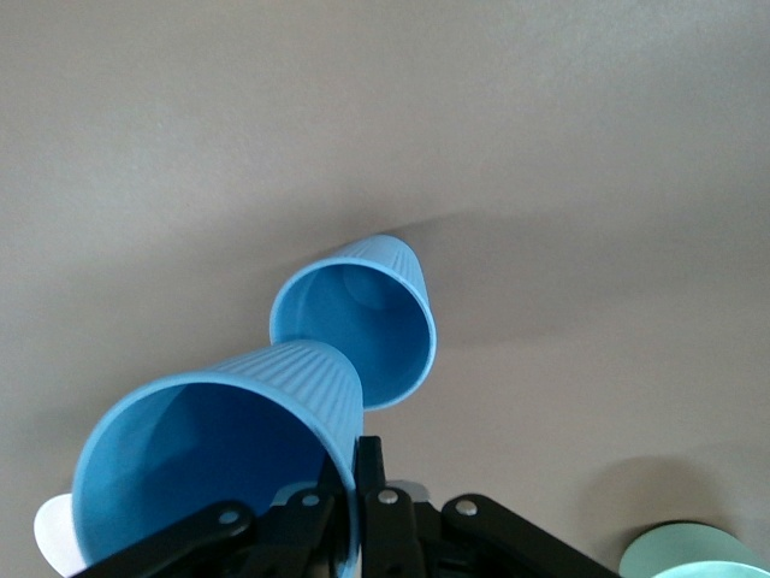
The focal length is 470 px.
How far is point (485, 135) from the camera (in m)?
0.28
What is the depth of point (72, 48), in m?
0.29
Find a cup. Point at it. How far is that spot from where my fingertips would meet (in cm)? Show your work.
Where the fingertips would meet: pixel (357, 460), depth: about 16.4 cm
Cup: pixel (242, 428), depth: about 20.4 cm
Ahead = object depth - fingertip depth = 20.4 - 16.4 = 4.0 cm
Right of the fingertips: about -5.3 cm
Down from the fingertips: about 0.1 cm
Total distance = sqrt(ahead^2 + right^2 + down^2) = sqrt(4.0^2 + (-5.3)^2 + 0.1^2) = 6.6 cm
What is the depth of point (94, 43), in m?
0.29
